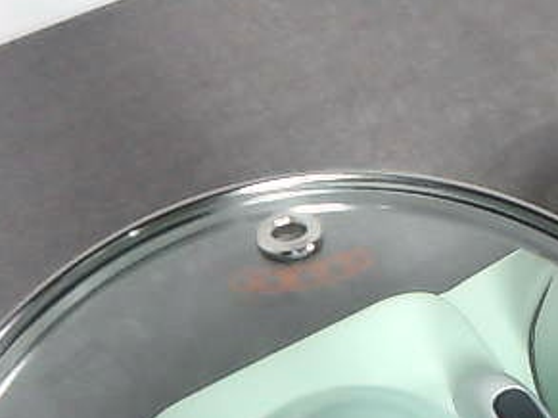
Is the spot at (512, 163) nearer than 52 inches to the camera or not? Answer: yes
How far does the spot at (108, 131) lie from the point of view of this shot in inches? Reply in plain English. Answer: The spot at (108, 131) sits 22.2 inches from the camera.
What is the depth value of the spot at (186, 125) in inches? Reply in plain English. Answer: The spot at (186, 125) is at a depth of 22.1 inches.
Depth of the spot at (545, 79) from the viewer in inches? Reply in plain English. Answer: The estimated depth of the spot at (545, 79) from the camera is 22.3 inches.
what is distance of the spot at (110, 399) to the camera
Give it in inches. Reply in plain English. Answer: The distance between the lens and the spot at (110, 399) is 17.2 inches.
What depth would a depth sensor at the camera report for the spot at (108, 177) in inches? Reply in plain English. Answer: The depth of the spot at (108, 177) is 21.4 inches.
